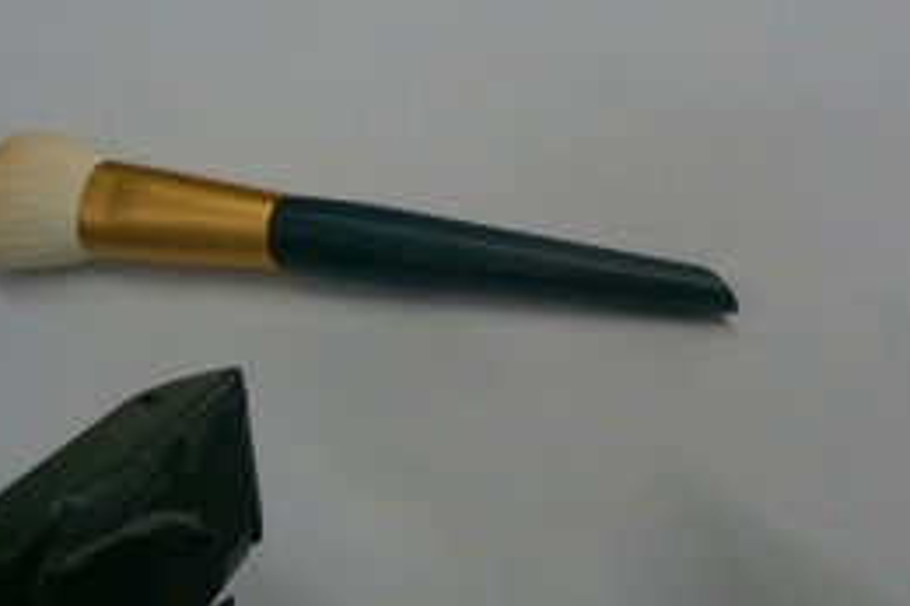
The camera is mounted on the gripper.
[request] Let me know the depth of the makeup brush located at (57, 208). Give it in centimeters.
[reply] Depth: 17 centimeters.
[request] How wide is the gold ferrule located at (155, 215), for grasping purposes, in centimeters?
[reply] Probably around 2 centimeters.
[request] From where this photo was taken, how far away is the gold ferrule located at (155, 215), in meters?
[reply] 0.17 meters or so.
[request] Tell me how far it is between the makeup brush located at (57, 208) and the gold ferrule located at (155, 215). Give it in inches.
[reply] Best guess: 1 inch.
